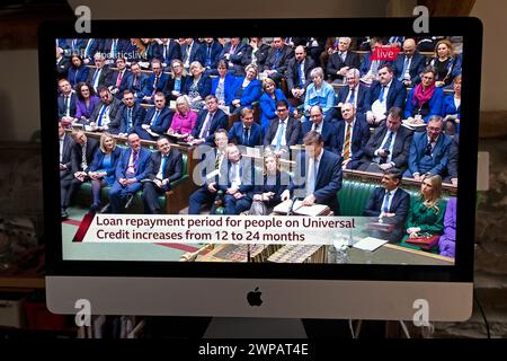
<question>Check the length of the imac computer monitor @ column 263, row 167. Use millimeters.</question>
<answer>about 645 mm</answer>
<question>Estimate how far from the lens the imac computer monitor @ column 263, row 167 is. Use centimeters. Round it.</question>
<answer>about 135 cm</answer>
